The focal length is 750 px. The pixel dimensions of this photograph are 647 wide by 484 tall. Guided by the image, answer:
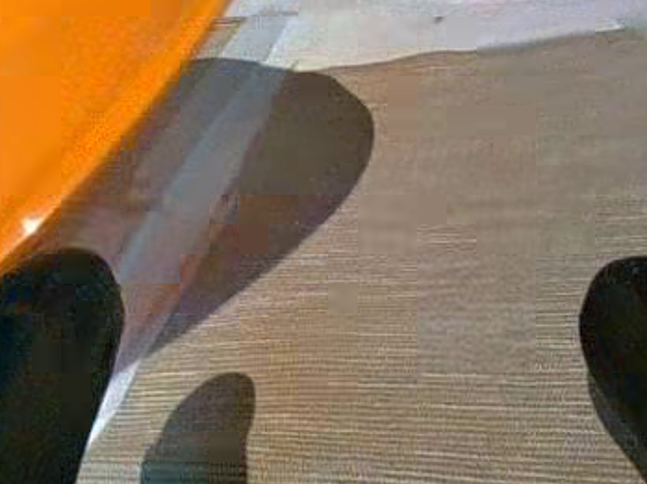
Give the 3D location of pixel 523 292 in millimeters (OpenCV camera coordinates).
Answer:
(38, 10, 146)

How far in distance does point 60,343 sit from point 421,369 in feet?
0.23

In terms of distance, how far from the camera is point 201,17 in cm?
14.5

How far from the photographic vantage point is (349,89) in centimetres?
25.8

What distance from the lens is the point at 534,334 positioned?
5.31 inches

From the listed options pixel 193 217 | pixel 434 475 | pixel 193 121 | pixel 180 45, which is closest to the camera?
pixel 434 475

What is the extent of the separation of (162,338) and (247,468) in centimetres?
4.5

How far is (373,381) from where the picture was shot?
133 millimetres

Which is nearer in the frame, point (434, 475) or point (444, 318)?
point (434, 475)

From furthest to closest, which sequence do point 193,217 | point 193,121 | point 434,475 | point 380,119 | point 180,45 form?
point 193,121, point 380,119, point 193,217, point 180,45, point 434,475

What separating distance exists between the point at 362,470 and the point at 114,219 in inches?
4.70

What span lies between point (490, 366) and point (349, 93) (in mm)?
145

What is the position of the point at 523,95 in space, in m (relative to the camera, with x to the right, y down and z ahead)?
(0.059, -0.044, 0.224)

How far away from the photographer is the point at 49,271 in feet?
0.29

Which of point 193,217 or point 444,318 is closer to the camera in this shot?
point 444,318

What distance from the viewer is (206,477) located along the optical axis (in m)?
0.12

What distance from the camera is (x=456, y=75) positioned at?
0.25 m

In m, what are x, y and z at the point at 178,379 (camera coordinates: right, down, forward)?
(-0.028, 0.026, 0.144)

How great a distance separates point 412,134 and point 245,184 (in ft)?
0.17

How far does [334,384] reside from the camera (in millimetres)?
134

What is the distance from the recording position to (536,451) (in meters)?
0.11

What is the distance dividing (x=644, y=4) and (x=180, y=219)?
0.19 metres

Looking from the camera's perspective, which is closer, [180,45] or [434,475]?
[434,475]
